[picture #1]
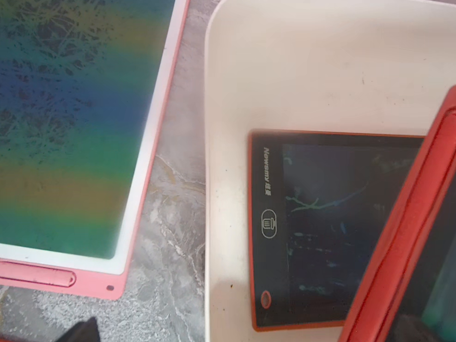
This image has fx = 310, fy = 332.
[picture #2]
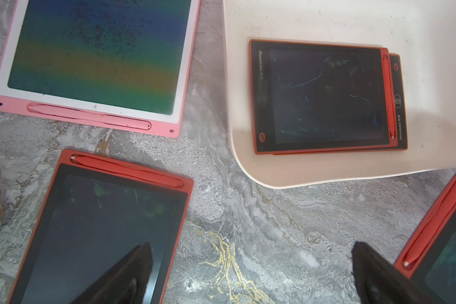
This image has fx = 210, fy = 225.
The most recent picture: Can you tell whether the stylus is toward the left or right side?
Right

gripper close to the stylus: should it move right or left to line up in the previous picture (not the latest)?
Right

